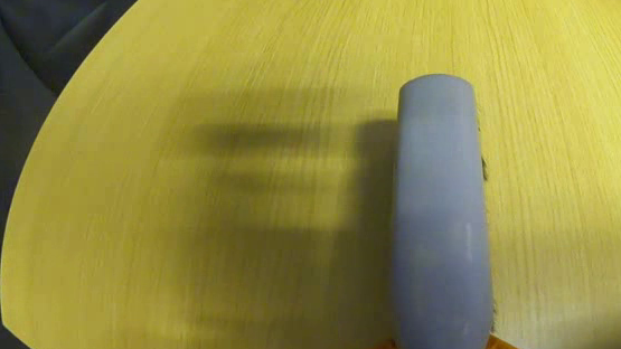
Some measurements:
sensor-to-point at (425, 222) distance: 5 in.
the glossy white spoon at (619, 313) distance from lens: Glossy white spoon not found.
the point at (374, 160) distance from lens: 8 in.
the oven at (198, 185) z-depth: Not in view.
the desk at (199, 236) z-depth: 8 in.
